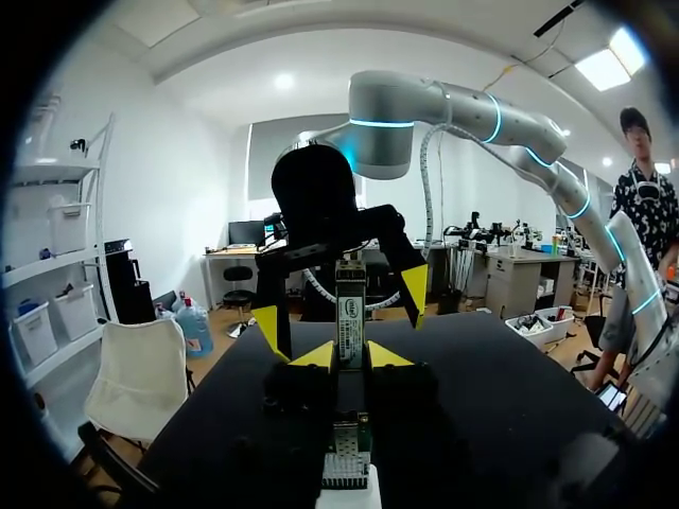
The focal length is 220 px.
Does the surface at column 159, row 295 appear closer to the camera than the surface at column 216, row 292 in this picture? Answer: Yes
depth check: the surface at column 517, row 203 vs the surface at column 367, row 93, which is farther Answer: surface at column 517, row 203
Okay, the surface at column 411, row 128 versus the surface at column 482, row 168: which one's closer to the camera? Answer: surface at column 411, row 128
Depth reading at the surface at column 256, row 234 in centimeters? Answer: 288
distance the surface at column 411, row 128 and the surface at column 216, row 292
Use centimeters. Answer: 298
